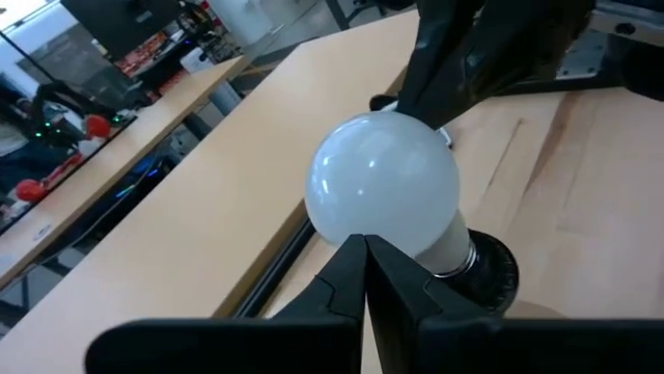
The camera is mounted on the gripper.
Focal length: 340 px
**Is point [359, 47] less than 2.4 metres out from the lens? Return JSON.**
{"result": true}

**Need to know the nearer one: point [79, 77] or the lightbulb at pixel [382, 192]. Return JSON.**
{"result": "lightbulb at pixel [382, 192]"}

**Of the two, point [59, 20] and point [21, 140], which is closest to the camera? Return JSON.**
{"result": "point [21, 140]"}

